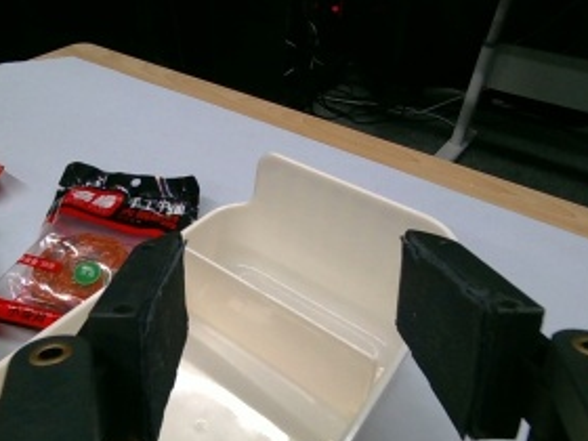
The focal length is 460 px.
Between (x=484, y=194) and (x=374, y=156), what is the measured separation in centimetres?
10.5

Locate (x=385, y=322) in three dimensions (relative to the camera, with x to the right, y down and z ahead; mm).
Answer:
(53, 60, 271)

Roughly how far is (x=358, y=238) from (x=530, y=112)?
6.718 ft

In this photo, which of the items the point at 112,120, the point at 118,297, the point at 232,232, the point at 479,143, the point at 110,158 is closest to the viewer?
the point at 118,297

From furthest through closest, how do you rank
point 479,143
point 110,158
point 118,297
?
point 479,143 > point 110,158 > point 118,297

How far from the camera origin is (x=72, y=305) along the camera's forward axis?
26.2cm

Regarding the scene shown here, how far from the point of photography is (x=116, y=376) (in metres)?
0.068

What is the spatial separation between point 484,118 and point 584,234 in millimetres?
1755

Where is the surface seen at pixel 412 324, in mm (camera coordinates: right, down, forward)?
(24, 21, 95)

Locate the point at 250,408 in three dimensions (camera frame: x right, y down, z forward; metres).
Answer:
(-0.023, 0.098, 0.234)

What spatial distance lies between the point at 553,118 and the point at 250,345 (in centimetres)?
210.0

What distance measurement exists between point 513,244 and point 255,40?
1477mm

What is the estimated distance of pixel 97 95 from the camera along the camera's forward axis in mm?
508

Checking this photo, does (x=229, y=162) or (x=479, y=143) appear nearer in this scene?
(x=229, y=162)

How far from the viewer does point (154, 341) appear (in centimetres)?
7.2

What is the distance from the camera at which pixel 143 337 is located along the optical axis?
0.068 metres

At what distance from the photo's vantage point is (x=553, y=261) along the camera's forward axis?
348 millimetres

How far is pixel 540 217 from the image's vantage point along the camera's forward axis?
1.321 ft

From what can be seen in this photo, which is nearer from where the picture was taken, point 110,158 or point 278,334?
point 278,334

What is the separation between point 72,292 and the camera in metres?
0.266

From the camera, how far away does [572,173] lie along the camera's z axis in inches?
67.70

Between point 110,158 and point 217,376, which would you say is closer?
point 217,376

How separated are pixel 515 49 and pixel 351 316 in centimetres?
156.3
